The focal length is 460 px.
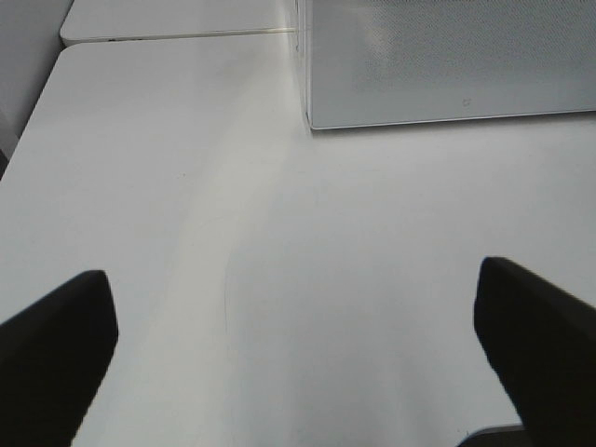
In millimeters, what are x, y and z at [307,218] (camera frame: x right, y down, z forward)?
(11, 15, 458)

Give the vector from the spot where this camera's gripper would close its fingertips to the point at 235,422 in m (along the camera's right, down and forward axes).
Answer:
(-0.044, 0.127, 0.214)

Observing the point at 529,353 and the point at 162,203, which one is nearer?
the point at 529,353

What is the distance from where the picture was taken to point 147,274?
423 mm

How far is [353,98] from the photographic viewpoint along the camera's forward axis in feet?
1.621

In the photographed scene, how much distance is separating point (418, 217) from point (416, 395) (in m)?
0.171

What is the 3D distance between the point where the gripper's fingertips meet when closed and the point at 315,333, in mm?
268

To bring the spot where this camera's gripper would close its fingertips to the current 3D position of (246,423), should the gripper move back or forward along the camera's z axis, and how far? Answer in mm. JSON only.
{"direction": "forward", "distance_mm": 214}

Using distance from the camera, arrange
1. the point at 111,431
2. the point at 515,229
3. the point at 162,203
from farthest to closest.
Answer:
the point at 162,203 → the point at 515,229 → the point at 111,431

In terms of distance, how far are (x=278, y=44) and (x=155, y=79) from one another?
18.4cm

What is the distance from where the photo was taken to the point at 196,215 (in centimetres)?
46.7

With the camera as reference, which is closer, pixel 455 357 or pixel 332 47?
pixel 455 357

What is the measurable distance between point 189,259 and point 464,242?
0.257 metres

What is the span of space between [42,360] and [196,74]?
0.590 m

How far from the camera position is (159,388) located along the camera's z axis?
0.353m

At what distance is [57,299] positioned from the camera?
100 mm

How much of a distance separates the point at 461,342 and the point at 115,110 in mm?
481

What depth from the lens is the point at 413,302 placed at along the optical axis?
39.3 cm

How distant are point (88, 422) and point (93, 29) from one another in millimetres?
600

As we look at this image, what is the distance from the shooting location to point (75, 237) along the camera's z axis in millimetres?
455

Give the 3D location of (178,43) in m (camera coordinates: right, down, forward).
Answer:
(-0.176, -0.239, 0.690)

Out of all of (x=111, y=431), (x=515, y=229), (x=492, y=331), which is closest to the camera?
(x=492, y=331)

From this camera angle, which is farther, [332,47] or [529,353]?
[332,47]

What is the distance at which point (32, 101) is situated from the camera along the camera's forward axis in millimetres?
622

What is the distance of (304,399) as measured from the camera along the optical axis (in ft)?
1.128

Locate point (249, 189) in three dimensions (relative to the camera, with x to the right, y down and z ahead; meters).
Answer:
(-0.050, -0.015, 0.487)

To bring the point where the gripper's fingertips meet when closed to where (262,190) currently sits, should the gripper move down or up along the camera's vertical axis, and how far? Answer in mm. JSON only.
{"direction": "up", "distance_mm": 45}
